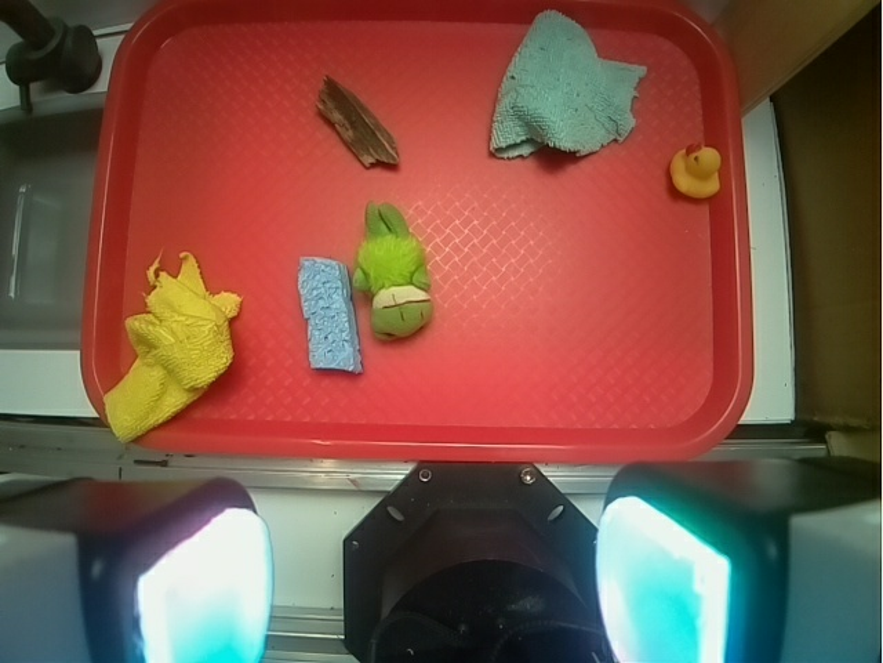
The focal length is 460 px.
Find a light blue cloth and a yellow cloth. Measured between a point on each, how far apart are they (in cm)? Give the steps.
Light blue cloth: at (563, 90), depth ≈ 27.3 cm
Yellow cloth: at (173, 343), depth ≈ 24.9 cm
Difference across the image ≈ 27.4 cm
Depth difference = 27.3 - 24.9 = 2.4 cm
Straight-line distance = √(difference across the image² + depth difference²) = √(27.4² + 2.4²) = 27.5 cm
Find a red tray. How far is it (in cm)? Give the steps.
Location: (580, 346)
Opposite edges: (91, 231), (748, 231)
Size in the image = 748 - 91 = 657 px
Actual size ≈ 42.2 cm
Depth = focal length · actual size / size in the image = 460 · 42.2 / 657 = 29.5 cm
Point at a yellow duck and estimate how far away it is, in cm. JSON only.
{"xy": [697, 170], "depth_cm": 27.8}
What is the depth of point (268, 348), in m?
0.286
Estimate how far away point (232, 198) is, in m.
0.292
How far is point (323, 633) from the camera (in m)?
0.277
